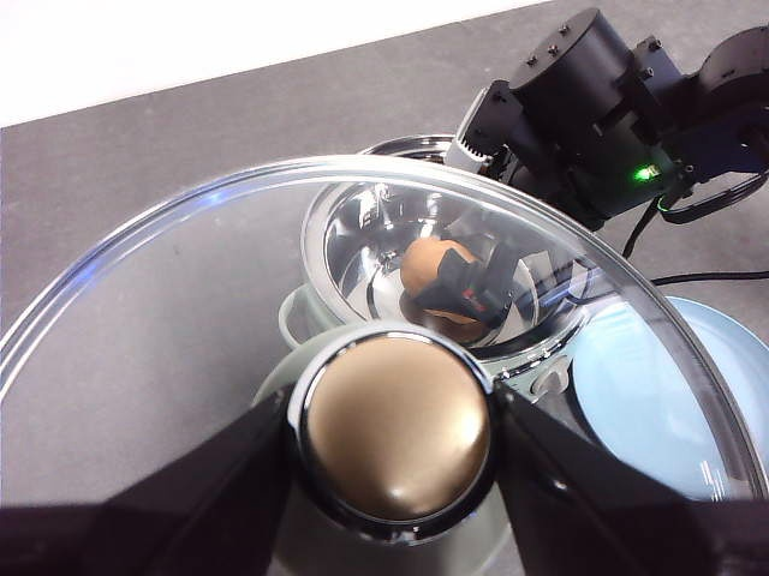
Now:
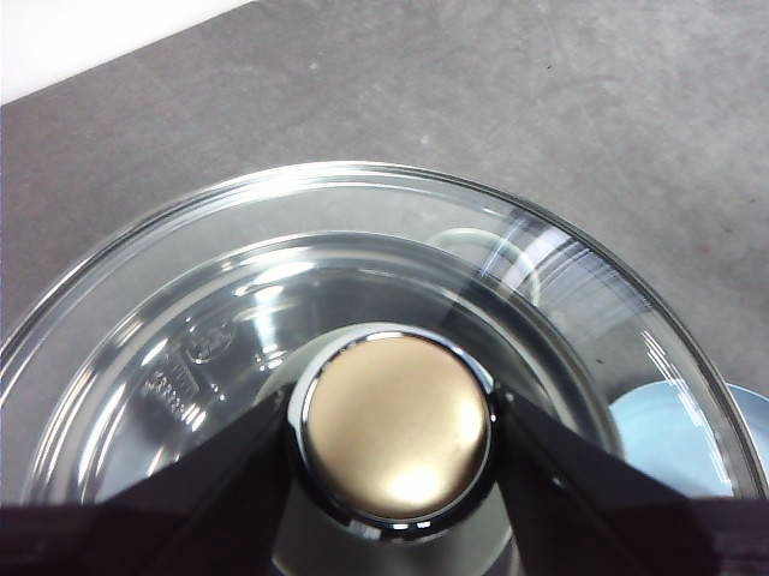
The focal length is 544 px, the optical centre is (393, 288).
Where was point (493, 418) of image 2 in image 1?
moved
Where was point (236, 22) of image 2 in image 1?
[442, 33]
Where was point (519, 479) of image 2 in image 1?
on the gripper
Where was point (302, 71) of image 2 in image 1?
[478, 71]
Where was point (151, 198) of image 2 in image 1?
[365, 129]
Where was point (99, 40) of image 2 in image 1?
[353, 31]
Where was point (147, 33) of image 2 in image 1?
[383, 31]
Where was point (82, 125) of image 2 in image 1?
[332, 80]
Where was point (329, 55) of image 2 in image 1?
[501, 64]
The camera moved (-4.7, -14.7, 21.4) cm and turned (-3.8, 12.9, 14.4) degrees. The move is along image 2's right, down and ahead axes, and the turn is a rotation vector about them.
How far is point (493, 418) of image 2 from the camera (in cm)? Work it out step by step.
In image 1: it moved, so can't triangulate
Depth ≈ 11.5 cm
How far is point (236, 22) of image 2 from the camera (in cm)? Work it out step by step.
In image 1: (442, 33)
Lens distortion: small
Corrected for the turn = (442, 33) rotated by (3.8, -12.9, -14.4) degrees = (246, -6)
Parallax in y = -6 − 22 = -28 px
Pixels from centre = -6 − 288 = -294 px
Depth = (focal length × move down − pixels from centre × move ahead) ÷ parallax = (544 × (-14.7) − (-294) × 21.4) ÷ (-28) = (-7996.8 − (-6291.6)) ÷ (-28) = -1705.2 ÷ (-28) = 60.9 cm
